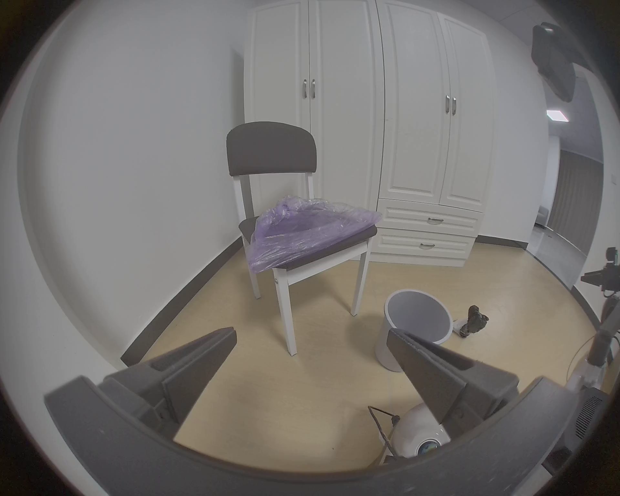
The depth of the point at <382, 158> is 81 cm.
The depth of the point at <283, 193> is 100 cm.
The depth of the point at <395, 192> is 88 cm.
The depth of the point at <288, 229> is 45 cm.
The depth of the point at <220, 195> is 102 cm.
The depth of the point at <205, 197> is 88 cm.
